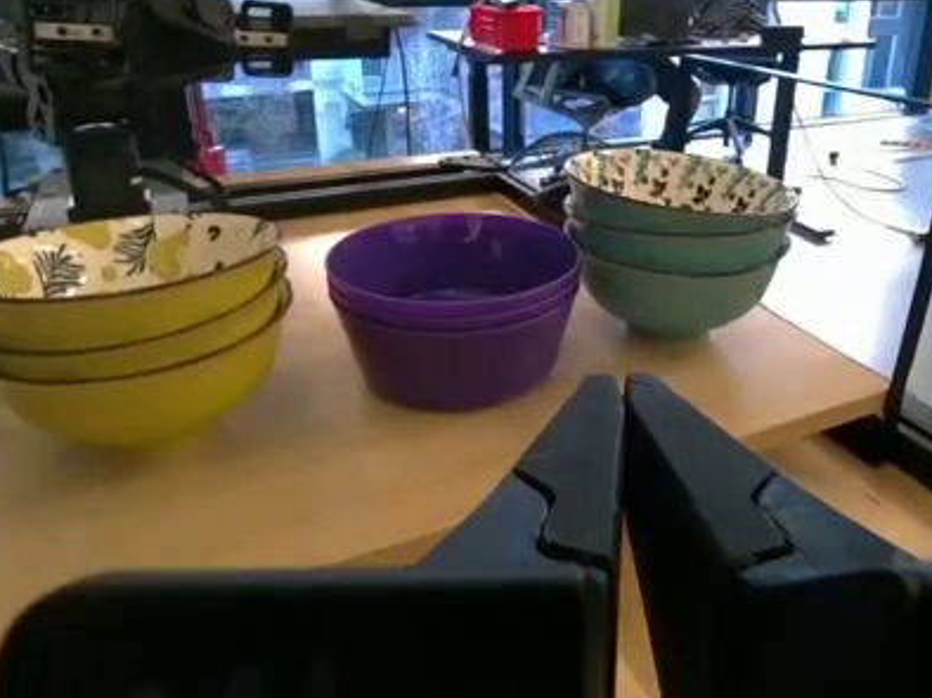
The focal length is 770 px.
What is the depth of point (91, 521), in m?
0.274
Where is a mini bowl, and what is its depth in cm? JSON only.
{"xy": [668, 306], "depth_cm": 37.3}
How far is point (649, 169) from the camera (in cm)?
44.8
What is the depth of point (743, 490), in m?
0.069
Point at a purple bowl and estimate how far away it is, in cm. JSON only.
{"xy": [436, 370], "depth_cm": 32.2}
